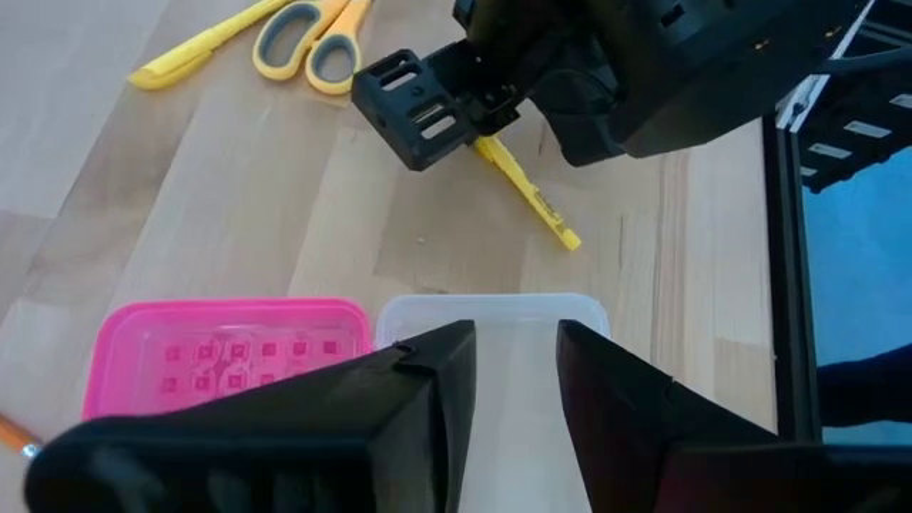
Robot, how far forward along the gripper's axis is the yellow pen seen at [530, 197] from your fingertips?
~0.220 m.
distance left right from fingers to the yellow pen seen at [530, 197]?
Right: 0.038 m.
